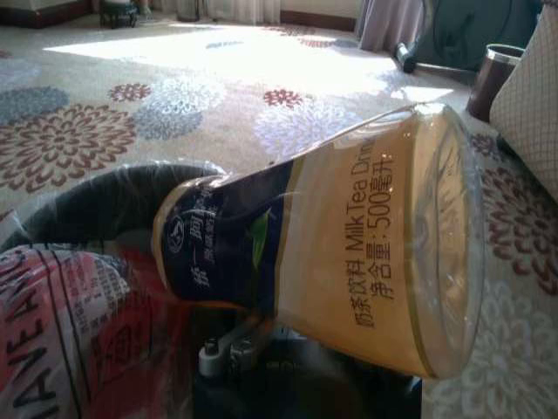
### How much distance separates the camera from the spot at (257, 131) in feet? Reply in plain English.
The z-distance from the camera to the spot at (257, 131) is 4.2 feet.

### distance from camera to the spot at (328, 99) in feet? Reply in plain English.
The spot at (328, 99) is at a depth of 5.2 feet.

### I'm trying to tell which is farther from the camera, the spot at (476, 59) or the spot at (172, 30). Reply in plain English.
From the camera's viewpoint, the farther of the spot at (476, 59) and the spot at (172, 30) is the spot at (172, 30).

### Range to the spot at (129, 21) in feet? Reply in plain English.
The distance between the camera and the spot at (129, 21) comes out to 7.8 feet.

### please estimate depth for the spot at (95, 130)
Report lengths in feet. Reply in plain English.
Relative to the camera, the spot at (95, 130) sits at a depth of 4.0 feet.

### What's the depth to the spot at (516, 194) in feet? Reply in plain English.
The spot at (516, 194) lies at roughly 3.5 feet from the camera.

